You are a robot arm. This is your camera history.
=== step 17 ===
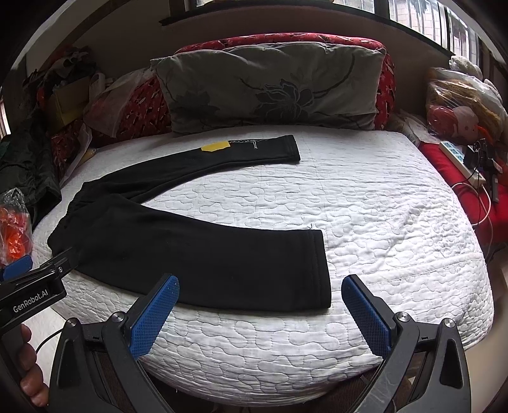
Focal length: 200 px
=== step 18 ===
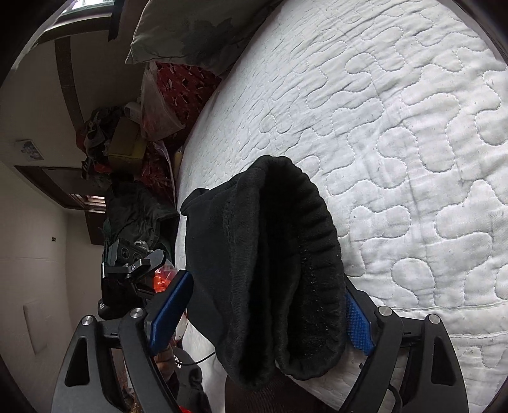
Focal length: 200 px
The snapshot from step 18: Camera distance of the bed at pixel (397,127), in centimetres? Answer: Roughly 7.1 centimeters from the viewpoint.
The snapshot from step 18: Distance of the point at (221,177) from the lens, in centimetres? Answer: I'd say 25.9 centimeters.
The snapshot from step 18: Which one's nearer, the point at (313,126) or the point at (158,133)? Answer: I'd say the point at (313,126).
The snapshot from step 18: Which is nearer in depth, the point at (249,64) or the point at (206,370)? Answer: The point at (249,64) is closest.
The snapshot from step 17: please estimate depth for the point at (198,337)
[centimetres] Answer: Around 18.1 centimeters.
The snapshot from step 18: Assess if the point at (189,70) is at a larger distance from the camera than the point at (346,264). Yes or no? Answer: yes
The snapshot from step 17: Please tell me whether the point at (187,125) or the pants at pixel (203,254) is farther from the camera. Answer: My answer is the point at (187,125).
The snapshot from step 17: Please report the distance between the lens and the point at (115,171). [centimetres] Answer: The point at (115,171) sits about 37.6 centimeters away.
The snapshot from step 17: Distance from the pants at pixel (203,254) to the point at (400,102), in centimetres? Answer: Close to 105.3 centimeters.
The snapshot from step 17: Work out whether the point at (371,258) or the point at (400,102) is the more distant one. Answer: That's the point at (400,102).
